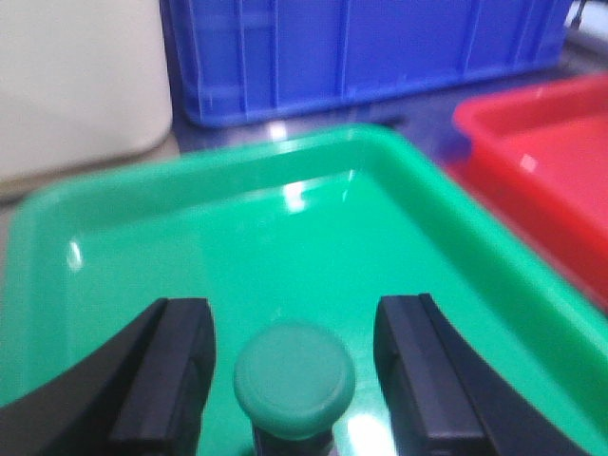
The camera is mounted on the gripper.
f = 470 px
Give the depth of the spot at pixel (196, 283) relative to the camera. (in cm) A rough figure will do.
27
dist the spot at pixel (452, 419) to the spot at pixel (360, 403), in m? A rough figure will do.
0.15
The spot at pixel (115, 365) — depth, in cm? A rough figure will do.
8
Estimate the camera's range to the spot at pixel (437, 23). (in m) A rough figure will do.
0.44
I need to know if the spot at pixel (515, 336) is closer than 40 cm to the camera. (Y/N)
Y
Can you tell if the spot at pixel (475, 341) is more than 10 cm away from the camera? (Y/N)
Y
